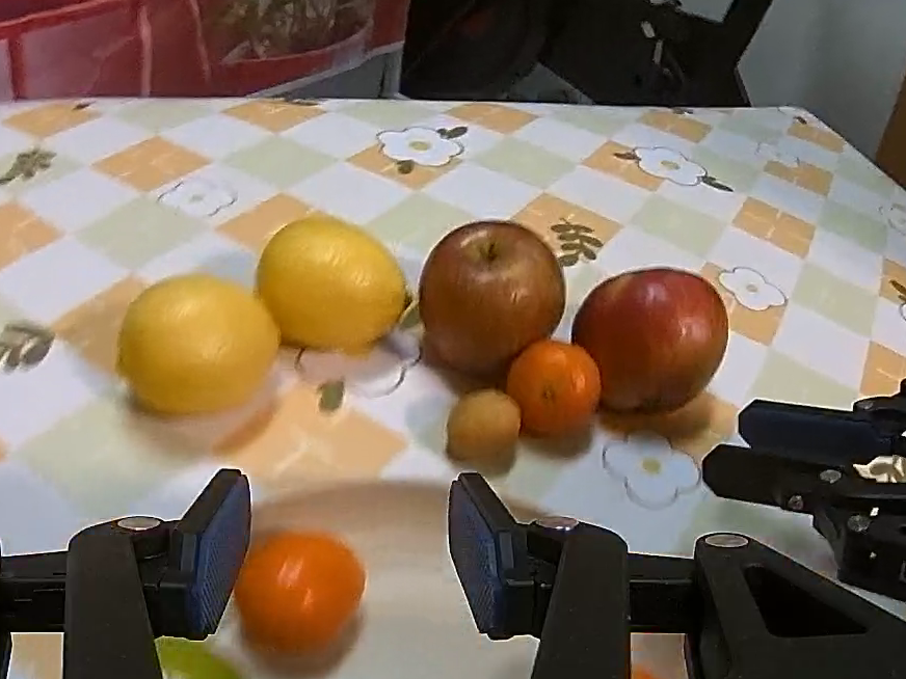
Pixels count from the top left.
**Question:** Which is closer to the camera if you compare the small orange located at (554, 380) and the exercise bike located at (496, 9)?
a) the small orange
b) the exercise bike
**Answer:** a) the small orange

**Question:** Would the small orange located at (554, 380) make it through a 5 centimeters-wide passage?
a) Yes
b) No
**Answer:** a) Yes

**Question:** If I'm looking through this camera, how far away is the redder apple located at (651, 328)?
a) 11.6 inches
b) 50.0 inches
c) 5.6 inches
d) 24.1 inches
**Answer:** a) 11.6 inches

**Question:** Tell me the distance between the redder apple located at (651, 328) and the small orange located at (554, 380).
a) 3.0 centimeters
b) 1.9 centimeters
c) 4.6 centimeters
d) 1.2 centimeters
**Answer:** c) 4.6 centimeters

